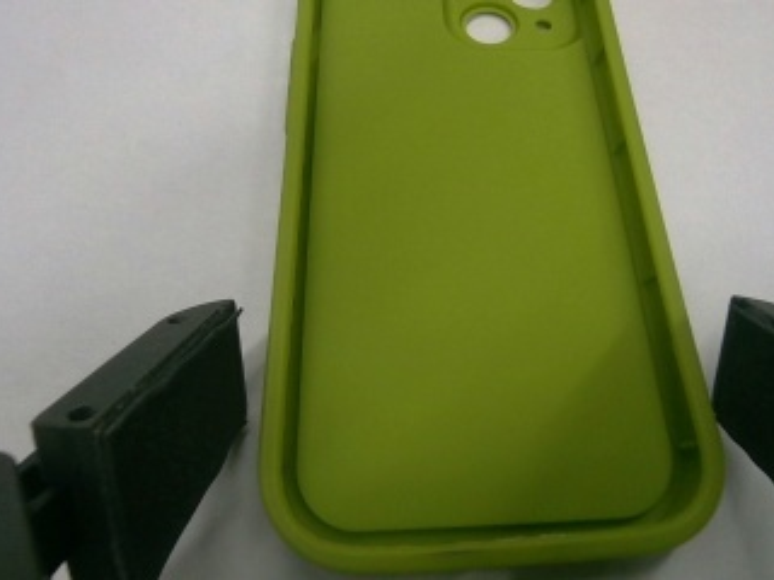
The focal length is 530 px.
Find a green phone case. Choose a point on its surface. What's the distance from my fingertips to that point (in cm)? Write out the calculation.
Where the fingertips would meet: pixel (468, 324), depth ≈ 11.4 cm
Green phone case: pixel (492, 436), depth ≈ 9.6 cm
Ahead = object depth - fingertip depth = 9.6 - 11.4 = -1.8 cm
Right of the fingertips ≈ 0.3 cm
Down from the fingertips ≈ 1.9 cm
Total distance = √(ahead² + right² + down²) = √((-1.8)² + 0.3² + 1.9²) = 2.6 cm
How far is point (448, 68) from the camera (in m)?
0.130
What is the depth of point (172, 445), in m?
0.066
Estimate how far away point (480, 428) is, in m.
0.096
